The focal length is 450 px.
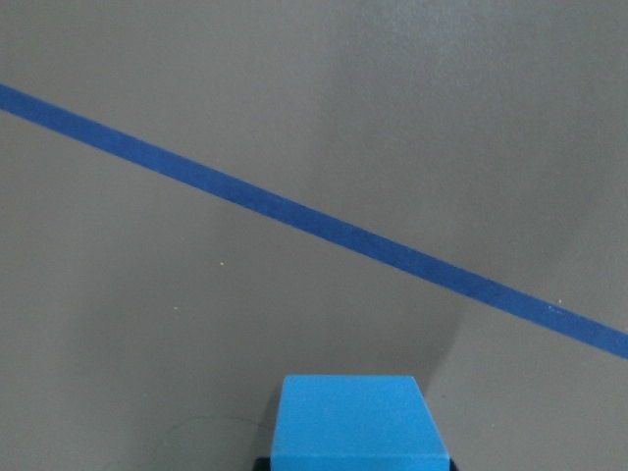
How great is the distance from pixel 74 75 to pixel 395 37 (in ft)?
0.420

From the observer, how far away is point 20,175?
0.615ft

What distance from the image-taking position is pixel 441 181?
0.180m

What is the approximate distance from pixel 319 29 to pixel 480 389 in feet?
0.527

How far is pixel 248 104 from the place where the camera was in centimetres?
17.9

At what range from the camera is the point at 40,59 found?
18.0 cm

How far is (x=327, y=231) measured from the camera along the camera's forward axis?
0.185 meters

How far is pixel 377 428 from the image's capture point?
132 mm

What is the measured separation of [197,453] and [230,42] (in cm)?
17.6

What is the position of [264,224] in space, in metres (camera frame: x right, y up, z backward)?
(-0.020, 0.004, -0.186)

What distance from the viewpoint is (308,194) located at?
18.3 cm

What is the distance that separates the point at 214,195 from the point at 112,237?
4.7cm

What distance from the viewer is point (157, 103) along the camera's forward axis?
181mm

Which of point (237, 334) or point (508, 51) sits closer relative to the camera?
point (508, 51)

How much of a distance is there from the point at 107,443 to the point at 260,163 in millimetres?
144

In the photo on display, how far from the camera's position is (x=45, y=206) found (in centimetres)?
18.9

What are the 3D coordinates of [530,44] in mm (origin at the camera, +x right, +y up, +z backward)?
(82, 72, -171)

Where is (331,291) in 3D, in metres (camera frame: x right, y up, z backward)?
(0.007, -0.024, -0.189)

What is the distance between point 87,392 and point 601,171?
234mm
